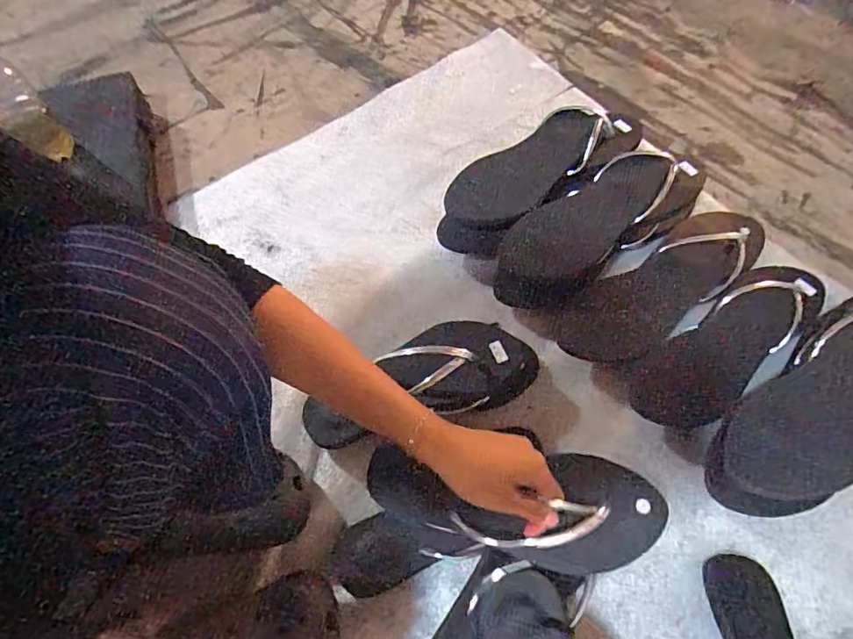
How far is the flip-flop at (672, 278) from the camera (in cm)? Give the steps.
Edges: (568, 354), (755, 219)
Real size ≈ 28.3 cm
Size in pixels = √((755 - 568)² + (354 - 219)²) = 231 px
Focal length ≈ 520 px
Distance from the camera = focal length × real size / size in pixels = 520 × 28.3 / 231 = 63.7 cm
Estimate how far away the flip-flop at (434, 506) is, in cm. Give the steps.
Edges: (367, 479), (665, 528)
Real size ≈ 27.8 cm
Size in pixels = √((665 - 367)² + (528 - 479)²) = 302 px
Distance from the camera = focal length × real size / size in pixels = 520 × 27.8 / 302 = 47.9 cm
